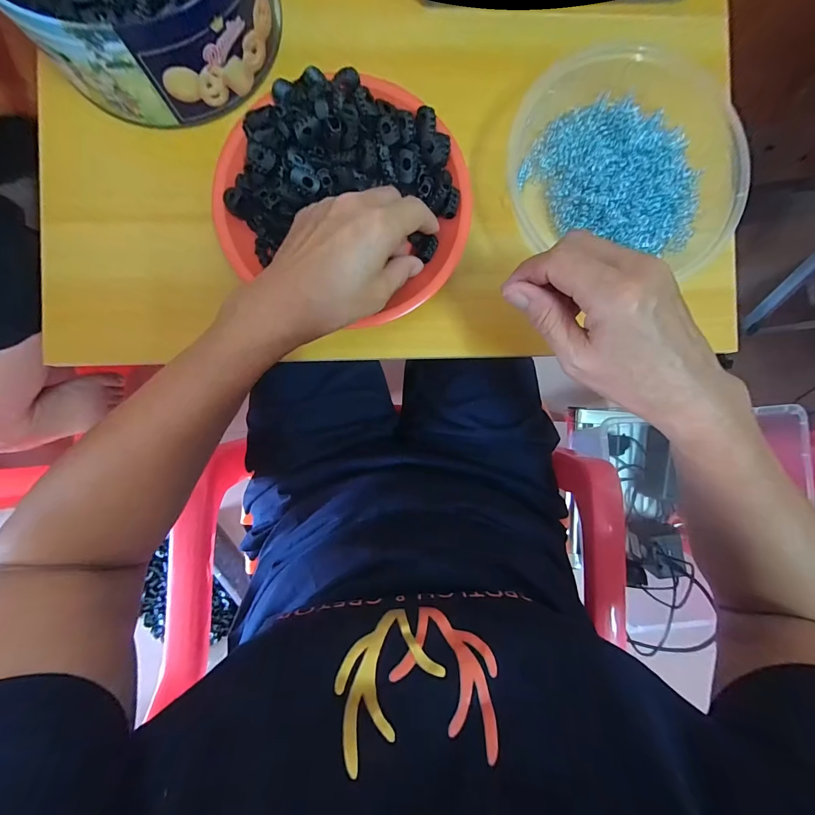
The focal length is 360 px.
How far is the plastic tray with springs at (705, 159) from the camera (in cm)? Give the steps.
Edges: (507, 162), (750, 162)
True size ≈ 20.4 cm
Apparent size = 750 − 507 = 243 px
Depth = focal length × true size ÷ apparent size = 360 × 20.4 ÷ 243 = 30.2 cm
